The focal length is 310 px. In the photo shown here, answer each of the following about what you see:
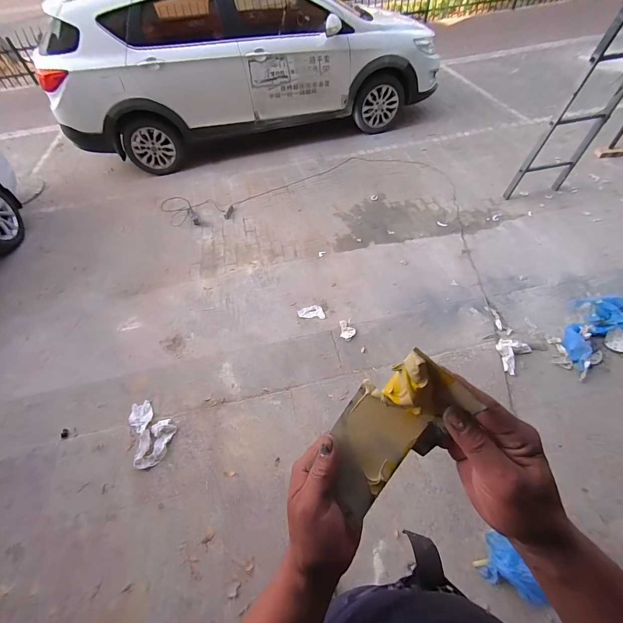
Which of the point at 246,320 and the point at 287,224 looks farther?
the point at 287,224

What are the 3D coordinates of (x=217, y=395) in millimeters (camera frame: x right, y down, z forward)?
(-510, 458, 1665)

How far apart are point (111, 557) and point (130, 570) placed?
4.96 inches

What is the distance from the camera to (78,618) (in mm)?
1212

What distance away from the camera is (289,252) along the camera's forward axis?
8.507ft

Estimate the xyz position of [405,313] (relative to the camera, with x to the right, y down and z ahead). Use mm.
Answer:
(589, 14, 1920)

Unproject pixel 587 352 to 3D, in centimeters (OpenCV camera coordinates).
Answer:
(142.6, 21.4, 158.2)

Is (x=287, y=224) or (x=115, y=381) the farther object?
(x=287, y=224)

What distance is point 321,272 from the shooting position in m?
2.378

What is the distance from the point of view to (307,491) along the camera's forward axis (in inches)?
11.80

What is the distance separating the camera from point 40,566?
1.309m

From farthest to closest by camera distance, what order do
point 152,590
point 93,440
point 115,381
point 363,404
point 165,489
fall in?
point 115,381, point 93,440, point 165,489, point 152,590, point 363,404

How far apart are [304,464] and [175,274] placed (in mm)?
2505

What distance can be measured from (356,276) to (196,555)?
1.800 m

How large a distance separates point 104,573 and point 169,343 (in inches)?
43.55

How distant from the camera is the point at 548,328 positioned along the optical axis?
1.734 meters

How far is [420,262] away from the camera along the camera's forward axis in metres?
2.269

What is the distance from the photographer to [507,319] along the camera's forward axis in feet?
5.960

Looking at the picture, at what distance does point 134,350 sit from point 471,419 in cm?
206.0

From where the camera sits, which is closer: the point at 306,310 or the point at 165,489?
the point at 165,489

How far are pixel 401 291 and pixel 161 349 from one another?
1.586m

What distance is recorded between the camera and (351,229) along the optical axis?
106.33 inches

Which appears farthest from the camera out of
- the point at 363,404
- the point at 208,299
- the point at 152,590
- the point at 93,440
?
the point at 208,299
